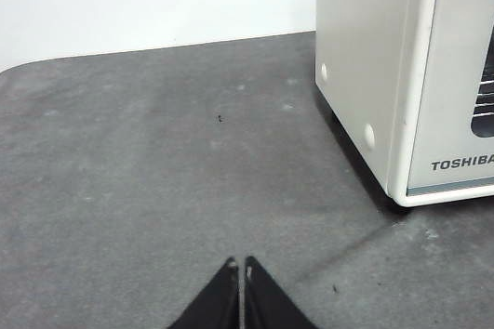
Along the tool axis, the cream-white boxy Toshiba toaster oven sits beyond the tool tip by 103mm.
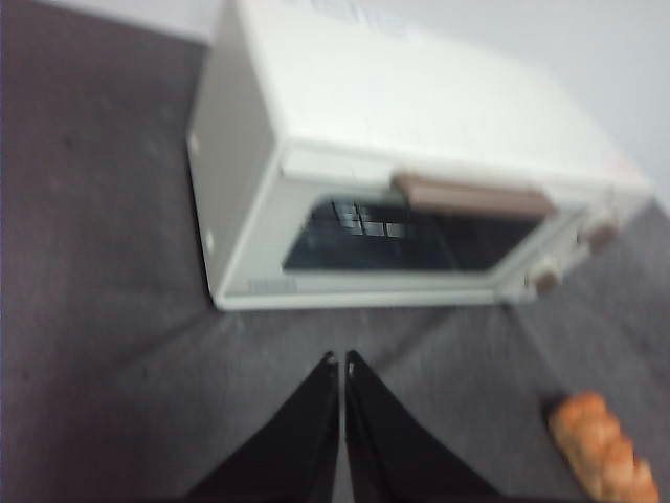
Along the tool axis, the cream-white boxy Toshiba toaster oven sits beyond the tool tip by 177mm.
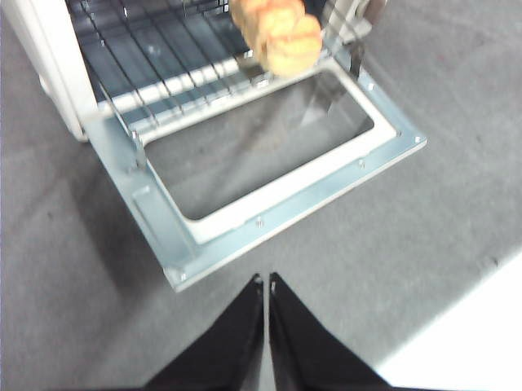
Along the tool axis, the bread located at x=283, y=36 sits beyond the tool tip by 220mm.
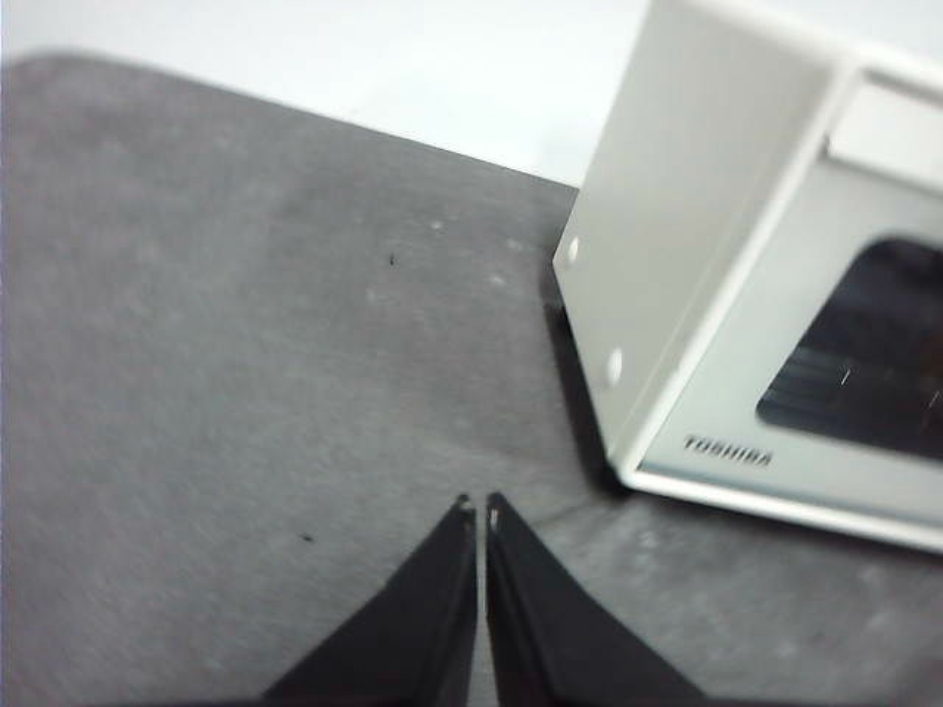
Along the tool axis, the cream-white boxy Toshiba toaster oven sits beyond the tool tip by 109mm.
